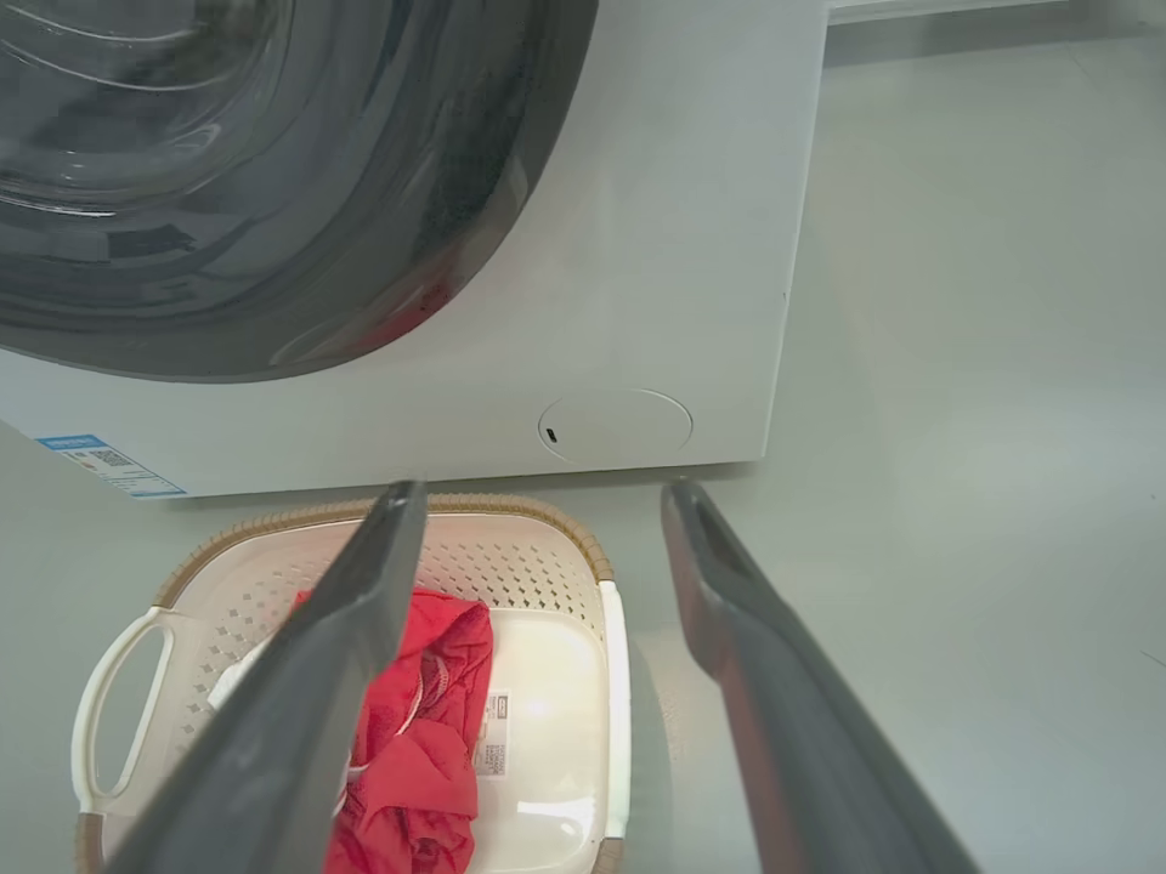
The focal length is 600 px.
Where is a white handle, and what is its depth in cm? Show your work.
Position in the image: (96, 799)
Edge pixels: (83, 811), (146, 613)
Apparent span = sqrt((146 - 83)^2 + (811 - 613)^2) = 208 px
Physical span: about 10.6 cm
Distance from the camera = focal length * physical span / apparent span = 600 * 10.6 / 208 = 30.6 cm
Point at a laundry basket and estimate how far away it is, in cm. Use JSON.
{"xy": [511, 556], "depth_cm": 39.2}
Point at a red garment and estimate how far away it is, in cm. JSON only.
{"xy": [409, 809], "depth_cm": 32.4}
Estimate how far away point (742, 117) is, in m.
0.247
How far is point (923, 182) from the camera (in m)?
0.621
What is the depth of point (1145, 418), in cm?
44.3
